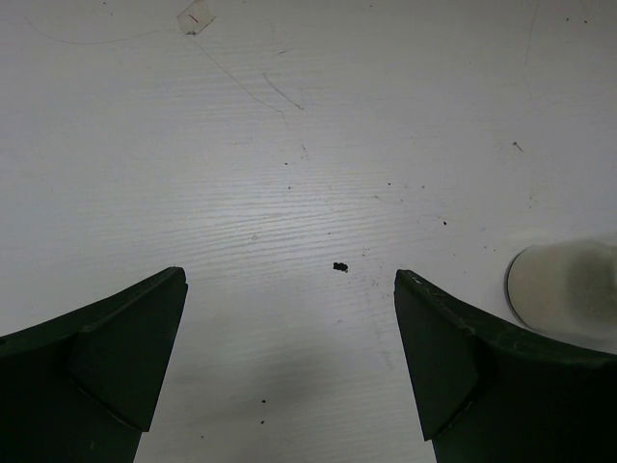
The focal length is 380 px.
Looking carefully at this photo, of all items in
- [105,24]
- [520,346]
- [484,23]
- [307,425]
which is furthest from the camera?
[484,23]

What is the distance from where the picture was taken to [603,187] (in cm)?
30.2

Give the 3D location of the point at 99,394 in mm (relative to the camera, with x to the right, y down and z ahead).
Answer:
(-47, 37, 88)

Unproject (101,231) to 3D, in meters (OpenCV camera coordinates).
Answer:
(-0.130, -0.003, 0.246)

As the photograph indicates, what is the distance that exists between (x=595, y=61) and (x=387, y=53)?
187mm

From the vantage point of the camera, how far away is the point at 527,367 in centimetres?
6.3

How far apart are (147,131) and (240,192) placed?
0.077 m

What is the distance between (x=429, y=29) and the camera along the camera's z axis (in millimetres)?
306

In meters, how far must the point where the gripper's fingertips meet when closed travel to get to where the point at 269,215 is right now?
0.118

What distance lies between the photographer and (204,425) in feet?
0.769

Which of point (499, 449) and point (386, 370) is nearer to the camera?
point (499, 449)

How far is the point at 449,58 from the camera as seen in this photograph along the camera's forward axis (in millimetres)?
304

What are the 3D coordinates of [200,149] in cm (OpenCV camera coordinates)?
(-7.1, -6.0, 26.4)

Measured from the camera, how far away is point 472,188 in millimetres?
286

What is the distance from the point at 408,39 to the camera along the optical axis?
0.302m

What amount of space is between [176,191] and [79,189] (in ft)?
0.206

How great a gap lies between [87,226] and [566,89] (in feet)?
1.267

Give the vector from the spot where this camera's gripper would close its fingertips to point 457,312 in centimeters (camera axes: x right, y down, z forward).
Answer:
(4.6, 0.3, -5.0)

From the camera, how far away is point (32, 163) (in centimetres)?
24.7

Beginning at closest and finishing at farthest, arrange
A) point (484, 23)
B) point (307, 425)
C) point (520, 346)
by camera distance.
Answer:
1. point (520, 346)
2. point (307, 425)
3. point (484, 23)

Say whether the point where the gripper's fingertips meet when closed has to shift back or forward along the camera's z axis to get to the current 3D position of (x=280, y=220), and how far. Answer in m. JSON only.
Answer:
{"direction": "forward", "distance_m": 0.113}

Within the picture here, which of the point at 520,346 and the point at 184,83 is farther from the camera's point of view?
the point at 184,83

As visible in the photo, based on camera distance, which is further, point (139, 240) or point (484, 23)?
point (484, 23)

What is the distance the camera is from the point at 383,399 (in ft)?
0.824

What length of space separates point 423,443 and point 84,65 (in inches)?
13.72

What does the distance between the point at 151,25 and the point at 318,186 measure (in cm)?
17.1

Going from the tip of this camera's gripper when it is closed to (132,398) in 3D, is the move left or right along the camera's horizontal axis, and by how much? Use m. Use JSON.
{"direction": "left", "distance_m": 0.042}
